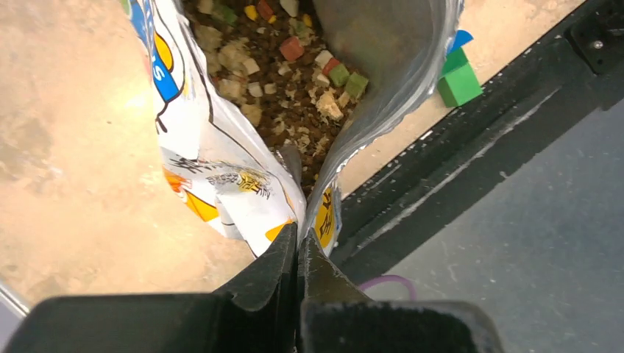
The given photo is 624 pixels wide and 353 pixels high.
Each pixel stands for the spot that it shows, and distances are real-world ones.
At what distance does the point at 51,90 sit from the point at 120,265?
0.226m

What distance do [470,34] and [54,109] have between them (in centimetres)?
49.1

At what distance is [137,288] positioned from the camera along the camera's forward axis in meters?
0.409

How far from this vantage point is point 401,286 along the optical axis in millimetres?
416

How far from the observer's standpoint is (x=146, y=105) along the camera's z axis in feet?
1.233

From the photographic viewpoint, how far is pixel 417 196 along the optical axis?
0.401m

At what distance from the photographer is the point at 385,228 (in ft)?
1.326

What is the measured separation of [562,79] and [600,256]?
24.3 centimetres

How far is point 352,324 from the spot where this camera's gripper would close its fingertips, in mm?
117

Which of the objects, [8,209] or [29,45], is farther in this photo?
[8,209]

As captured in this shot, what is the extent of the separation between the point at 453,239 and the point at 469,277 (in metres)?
0.059

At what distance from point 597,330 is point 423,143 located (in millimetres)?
367

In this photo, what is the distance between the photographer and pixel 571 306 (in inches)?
16.95

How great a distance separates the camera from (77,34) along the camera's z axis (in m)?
0.361

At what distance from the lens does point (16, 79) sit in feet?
1.200

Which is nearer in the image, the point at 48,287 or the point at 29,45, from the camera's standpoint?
the point at 29,45

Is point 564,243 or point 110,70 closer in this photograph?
point 110,70

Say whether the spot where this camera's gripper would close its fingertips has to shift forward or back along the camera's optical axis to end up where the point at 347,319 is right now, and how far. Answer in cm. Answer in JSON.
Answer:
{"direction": "back", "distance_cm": 11.6}

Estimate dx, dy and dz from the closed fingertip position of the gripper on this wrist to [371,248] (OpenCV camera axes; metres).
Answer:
(0.079, 0.064, 0.259)

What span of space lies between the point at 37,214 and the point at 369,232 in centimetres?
41.6

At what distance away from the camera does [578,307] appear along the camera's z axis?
1.415ft

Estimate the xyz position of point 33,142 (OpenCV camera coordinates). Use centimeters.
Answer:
(-34.2, -4.5, 37.7)

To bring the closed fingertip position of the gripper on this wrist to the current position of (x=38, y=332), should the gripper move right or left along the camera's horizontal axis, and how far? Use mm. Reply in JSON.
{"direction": "left", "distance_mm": 19}

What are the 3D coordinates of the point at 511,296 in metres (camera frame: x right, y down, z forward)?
(0.264, 0.158, 0.424)

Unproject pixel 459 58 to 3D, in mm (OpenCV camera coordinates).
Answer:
(159, -135, 351)
